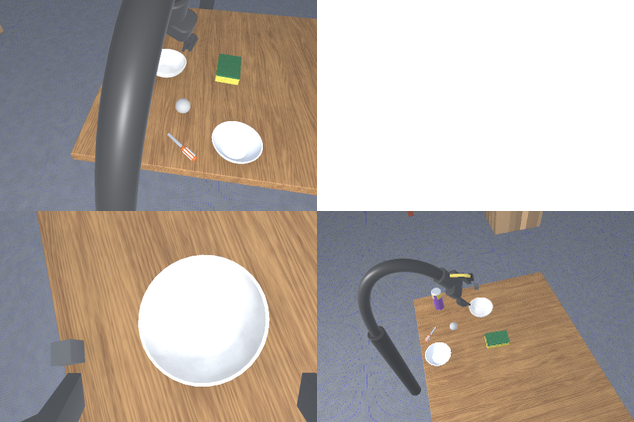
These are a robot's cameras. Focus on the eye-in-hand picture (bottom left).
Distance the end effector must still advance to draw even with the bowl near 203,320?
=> Approximately 16.8 centimeters.
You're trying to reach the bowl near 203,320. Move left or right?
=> Right.
